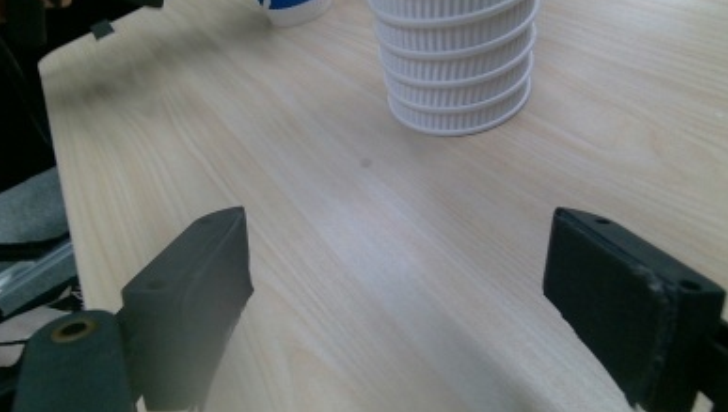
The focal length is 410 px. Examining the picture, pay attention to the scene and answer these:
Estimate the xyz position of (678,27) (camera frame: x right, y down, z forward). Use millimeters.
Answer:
(175, -100, 228)

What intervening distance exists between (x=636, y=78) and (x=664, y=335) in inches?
7.58

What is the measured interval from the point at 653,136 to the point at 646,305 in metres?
0.150

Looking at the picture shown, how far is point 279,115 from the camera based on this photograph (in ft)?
0.841

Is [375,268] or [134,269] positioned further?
[134,269]

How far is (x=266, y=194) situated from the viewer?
0.212m

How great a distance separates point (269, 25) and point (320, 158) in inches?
7.54

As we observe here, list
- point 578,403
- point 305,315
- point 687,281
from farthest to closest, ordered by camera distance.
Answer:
point 305,315 → point 578,403 → point 687,281

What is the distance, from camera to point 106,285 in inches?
7.73

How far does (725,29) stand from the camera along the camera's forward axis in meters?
0.219

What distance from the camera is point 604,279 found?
7.6 centimetres

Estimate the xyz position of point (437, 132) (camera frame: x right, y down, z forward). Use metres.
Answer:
(0.037, -0.038, 0.209)

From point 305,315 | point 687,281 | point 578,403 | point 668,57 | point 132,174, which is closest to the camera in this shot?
point 687,281

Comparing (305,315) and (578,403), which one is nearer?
(578,403)

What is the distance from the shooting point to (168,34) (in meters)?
0.389

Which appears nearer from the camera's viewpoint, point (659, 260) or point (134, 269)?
point (659, 260)

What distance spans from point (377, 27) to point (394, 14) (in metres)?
0.022

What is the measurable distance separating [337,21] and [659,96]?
0.228 metres

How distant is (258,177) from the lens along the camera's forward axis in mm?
222

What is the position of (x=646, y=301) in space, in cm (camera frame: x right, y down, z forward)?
(4.6, 1.6, 6.6)

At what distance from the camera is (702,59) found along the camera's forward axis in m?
0.208

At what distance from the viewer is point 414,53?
7.09 inches
